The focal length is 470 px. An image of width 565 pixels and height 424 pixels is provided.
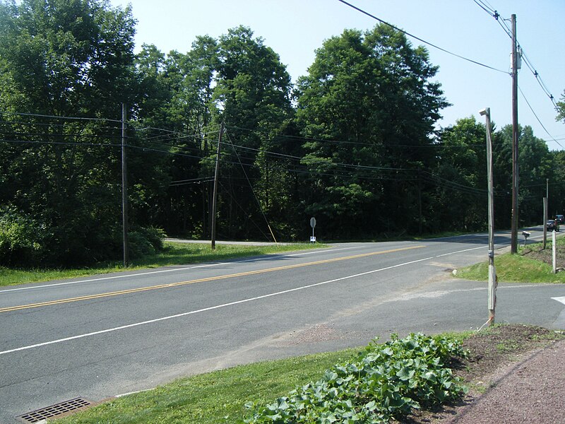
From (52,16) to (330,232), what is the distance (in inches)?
1274

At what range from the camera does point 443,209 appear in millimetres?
62594

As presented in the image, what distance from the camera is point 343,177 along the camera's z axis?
4791 centimetres

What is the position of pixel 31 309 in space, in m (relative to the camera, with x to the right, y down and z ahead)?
(-6.00, 2.32, 11.23)

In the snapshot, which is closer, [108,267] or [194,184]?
[108,267]

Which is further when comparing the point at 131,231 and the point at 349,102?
the point at 349,102

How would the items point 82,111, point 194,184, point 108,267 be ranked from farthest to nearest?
point 194,184, point 82,111, point 108,267

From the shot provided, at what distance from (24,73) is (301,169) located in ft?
98.6

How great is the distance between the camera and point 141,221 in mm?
59875

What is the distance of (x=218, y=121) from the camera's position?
50.6 metres

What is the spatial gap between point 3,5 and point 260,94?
28611 mm

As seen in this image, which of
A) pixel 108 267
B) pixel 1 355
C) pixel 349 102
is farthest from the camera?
pixel 349 102

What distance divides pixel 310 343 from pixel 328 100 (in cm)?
4193

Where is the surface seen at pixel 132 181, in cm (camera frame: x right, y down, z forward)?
(-1022, -209, 3203)

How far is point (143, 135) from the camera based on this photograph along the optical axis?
123 ft

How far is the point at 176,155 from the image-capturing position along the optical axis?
2222 inches

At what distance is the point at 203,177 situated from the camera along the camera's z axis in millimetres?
53938

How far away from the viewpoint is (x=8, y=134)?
26453mm

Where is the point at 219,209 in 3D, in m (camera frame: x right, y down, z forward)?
(-7.71, -0.31, 58.06)

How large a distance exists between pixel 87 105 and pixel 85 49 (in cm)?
338

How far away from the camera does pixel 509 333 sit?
7051 mm

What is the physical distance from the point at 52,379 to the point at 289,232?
46.2 m

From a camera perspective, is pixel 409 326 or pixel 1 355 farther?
pixel 409 326
